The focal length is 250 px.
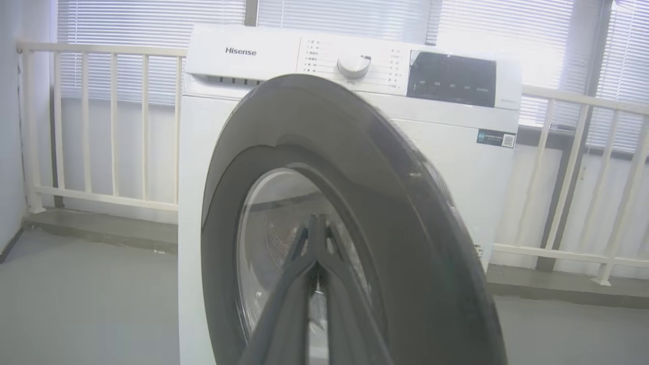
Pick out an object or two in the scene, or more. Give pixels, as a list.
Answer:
- pale wall [9,127]

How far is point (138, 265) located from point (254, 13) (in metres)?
1.364

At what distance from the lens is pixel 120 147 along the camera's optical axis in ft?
4.596

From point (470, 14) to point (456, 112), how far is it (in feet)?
3.836

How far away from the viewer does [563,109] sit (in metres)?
1.250

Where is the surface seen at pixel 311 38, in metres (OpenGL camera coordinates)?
(-0.026, 0.264, -0.412)

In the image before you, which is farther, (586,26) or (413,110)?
(586,26)

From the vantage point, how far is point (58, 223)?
1.386m

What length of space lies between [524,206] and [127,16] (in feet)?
7.819

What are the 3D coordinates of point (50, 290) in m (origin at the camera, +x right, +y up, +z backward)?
(-1.085, -0.368, -0.916)

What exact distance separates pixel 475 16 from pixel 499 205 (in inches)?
48.31

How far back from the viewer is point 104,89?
1.323m

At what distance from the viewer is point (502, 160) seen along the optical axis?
423 millimetres

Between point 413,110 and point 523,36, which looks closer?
point 413,110

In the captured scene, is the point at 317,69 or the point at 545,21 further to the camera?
the point at 545,21

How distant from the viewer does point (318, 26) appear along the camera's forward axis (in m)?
1.190

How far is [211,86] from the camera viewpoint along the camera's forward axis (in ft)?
1.399

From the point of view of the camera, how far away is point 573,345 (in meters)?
0.935
